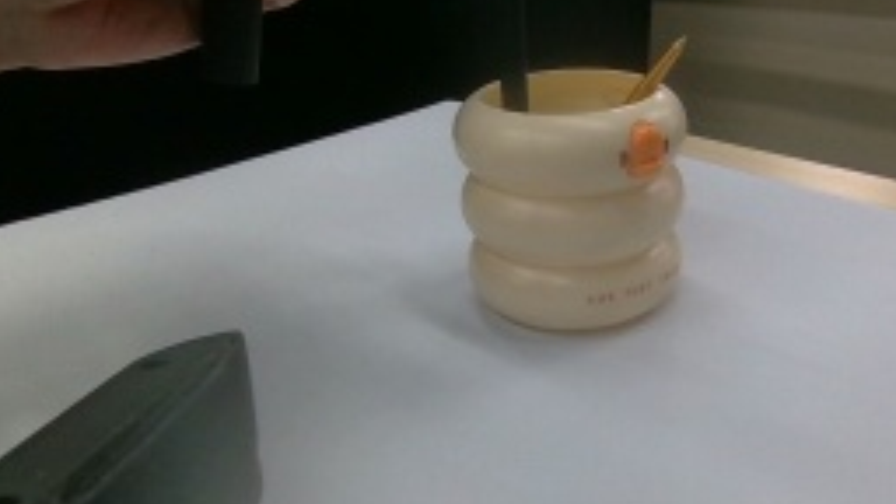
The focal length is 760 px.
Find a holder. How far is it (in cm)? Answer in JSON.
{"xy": [572, 204], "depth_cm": 31.3}
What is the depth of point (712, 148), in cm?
62.1
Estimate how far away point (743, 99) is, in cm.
165.4
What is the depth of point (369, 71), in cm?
107.5
